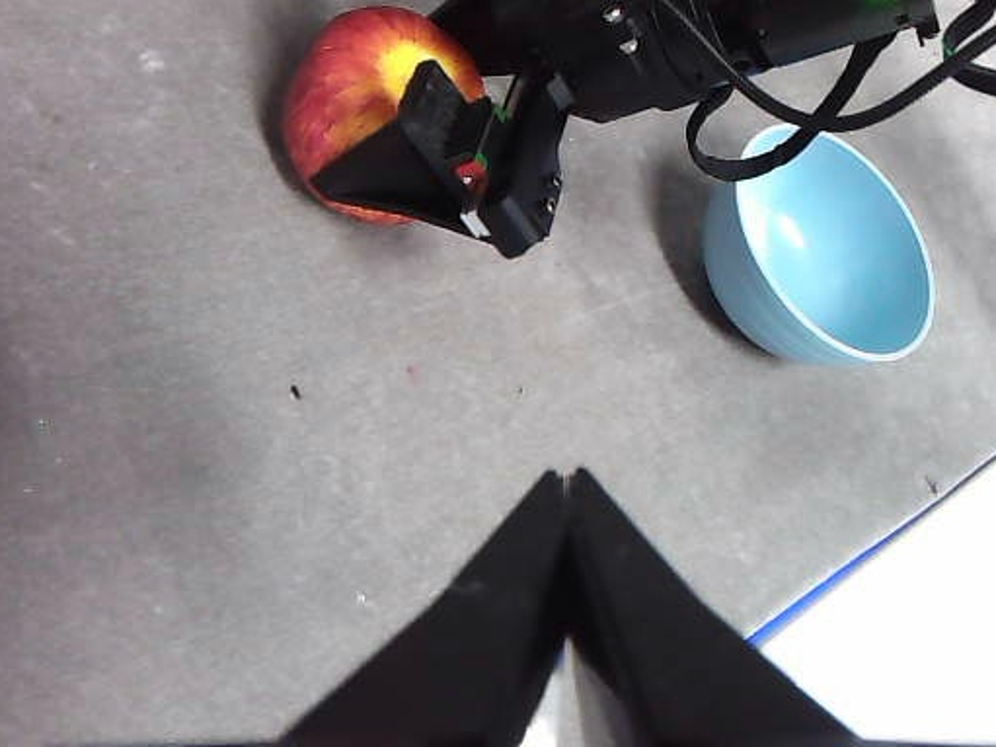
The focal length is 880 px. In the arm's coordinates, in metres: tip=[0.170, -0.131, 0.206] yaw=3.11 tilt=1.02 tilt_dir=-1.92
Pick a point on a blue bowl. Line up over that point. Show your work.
Blue bowl: at (817, 248)
Going straight down, the gripper lands at: (274, 697)
Offset right in the picture ≈ 0.240 m
Offset up in the picture ≈ 0.233 m
Picture right, in the arm's axes = (cos(yaw), sin(yaw)) = (cos(3.11), sin(3.11)) = (-1.000, 0.032)
Picture up, in the arm's axes = (-sin(yaw), cos(yaw)) = (-0.032, -1.000)
Move = offset right · picture right + offset up · picture up = 0.240 · (-1.000, 0.032) + 0.233 · (-0.032, -1.000) = (-0.247, -0.225) m
New position = tip + move = (0.170, -0.131) + (-0.247, -0.225) = (-0.077, -0.356) m
Distance to move = √((-0.247)² + (-0.225)²) = 0.334 m
Lined up already (within 0.02 m)? 0.334 ≥ 0.02, so no
